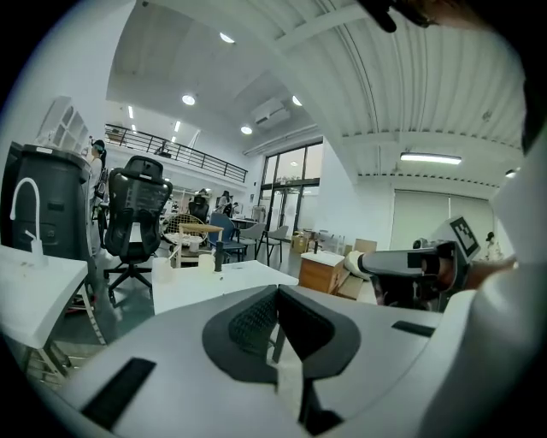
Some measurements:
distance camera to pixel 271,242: 2.48 m
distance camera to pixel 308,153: 5.19 m
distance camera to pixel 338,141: 1.98 m
